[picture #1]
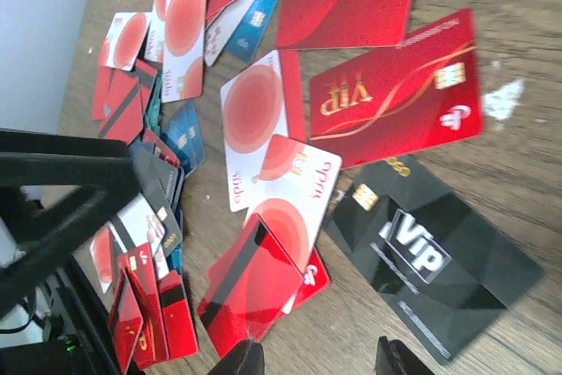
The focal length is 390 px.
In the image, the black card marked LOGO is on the right.
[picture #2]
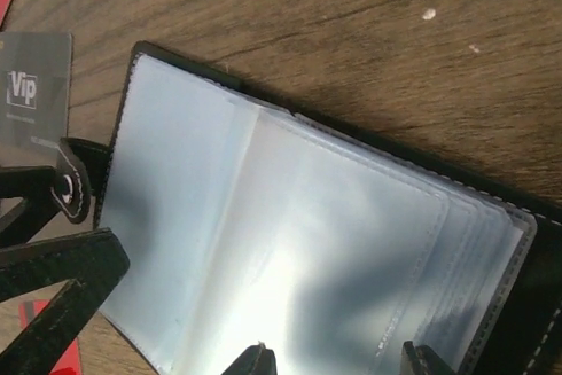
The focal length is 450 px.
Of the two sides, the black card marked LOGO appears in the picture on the left.
